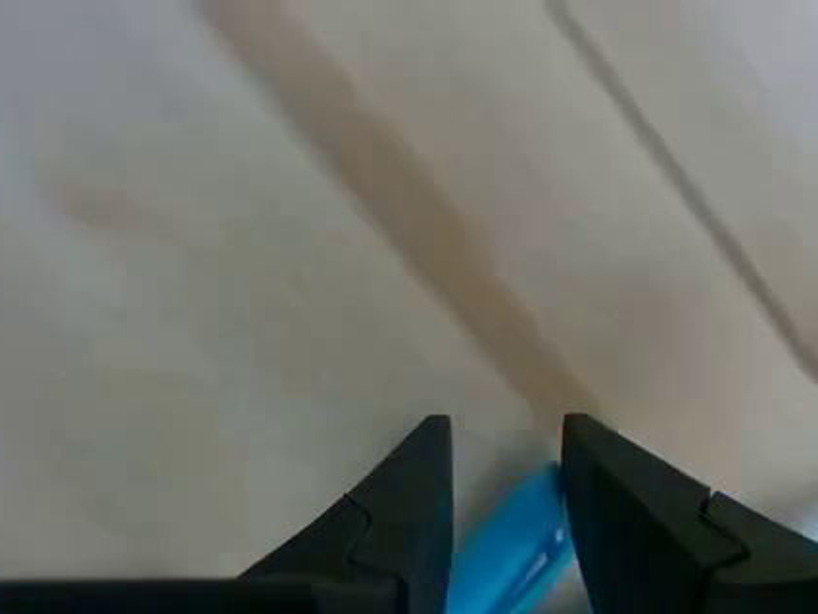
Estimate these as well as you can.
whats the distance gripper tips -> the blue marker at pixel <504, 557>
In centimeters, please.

Approx. 2.1 cm.

